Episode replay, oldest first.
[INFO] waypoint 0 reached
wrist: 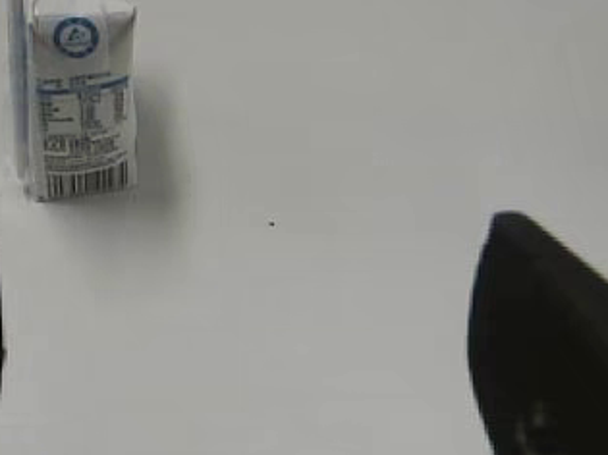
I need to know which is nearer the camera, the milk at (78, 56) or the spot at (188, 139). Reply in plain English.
The milk at (78, 56) is in front.
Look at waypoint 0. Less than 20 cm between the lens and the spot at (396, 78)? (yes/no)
no
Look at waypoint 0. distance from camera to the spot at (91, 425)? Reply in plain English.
31.9 cm, roughly.
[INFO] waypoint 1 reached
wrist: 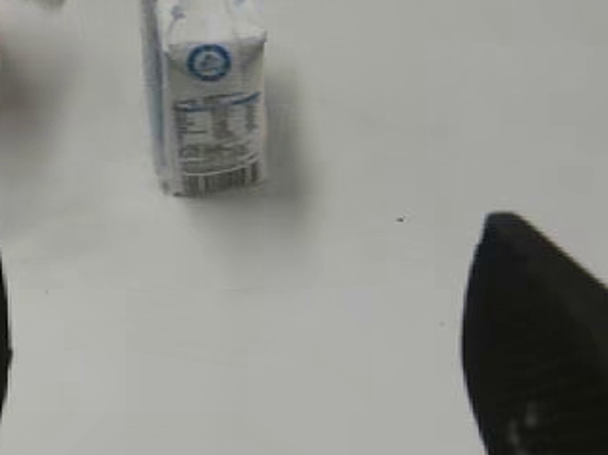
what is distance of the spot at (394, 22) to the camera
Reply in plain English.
41.9 cm from the camera.
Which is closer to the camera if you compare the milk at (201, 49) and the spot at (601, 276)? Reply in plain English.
It's the milk at (201, 49).
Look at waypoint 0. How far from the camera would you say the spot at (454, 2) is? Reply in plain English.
Roughly 45.2 cm.
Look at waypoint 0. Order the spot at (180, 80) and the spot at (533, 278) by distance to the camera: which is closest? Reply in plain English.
Looks like the spot at (533, 278).
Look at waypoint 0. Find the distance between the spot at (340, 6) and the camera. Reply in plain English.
Its depth is about 43.8 cm.
